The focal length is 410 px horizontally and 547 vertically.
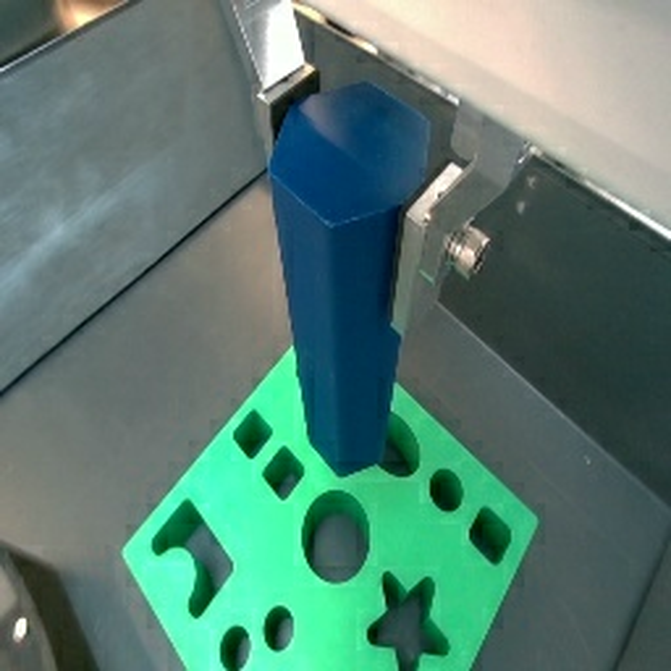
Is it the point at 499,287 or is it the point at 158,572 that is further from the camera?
the point at 499,287

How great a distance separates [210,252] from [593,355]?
0.415m

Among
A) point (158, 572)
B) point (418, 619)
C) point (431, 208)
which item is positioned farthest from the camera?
point (418, 619)

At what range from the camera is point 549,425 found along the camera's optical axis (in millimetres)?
393

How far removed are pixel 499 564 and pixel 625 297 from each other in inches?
6.88

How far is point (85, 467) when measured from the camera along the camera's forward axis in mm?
395

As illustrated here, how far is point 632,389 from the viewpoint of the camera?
0.329 metres

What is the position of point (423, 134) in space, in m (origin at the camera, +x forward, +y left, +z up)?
(0.127, -0.030, 0.047)

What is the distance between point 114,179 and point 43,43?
0.113m

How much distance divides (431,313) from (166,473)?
11.84 inches

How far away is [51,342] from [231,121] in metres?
0.296

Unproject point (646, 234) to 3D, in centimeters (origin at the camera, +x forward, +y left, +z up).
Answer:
(27.0, -21.2, 5.0)

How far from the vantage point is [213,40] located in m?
0.510

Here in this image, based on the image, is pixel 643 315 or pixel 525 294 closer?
pixel 643 315

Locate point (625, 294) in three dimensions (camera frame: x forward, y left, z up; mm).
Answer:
(299, -219, 22)

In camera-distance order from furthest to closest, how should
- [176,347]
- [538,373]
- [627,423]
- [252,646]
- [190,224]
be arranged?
[190,224] > [176,347] > [538,373] > [627,423] > [252,646]

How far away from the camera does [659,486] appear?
352 millimetres

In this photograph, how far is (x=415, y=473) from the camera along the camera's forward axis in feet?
1.079

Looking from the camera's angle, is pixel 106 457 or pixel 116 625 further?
pixel 106 457

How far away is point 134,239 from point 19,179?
0.117 meters

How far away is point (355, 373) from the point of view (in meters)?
0.164

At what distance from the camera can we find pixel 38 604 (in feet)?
0.974

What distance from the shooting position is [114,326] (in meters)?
0.466
